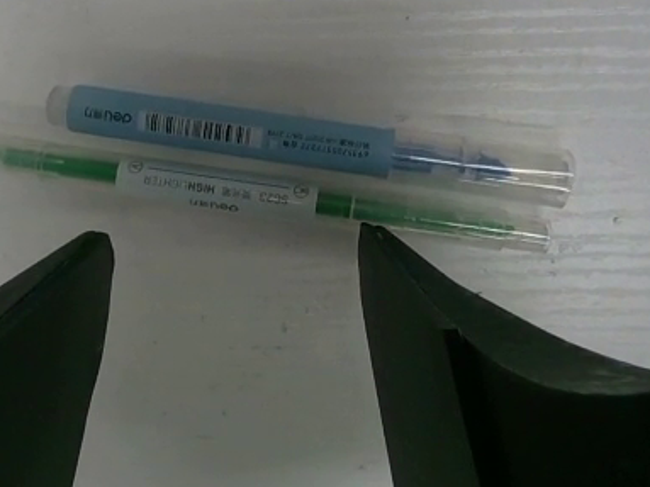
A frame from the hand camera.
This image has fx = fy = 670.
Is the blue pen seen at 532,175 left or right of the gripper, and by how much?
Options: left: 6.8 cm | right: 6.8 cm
right: 6.8 cm
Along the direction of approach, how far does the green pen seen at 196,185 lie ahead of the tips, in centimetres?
1.8 cm.
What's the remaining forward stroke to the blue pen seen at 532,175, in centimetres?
1.4 cm.
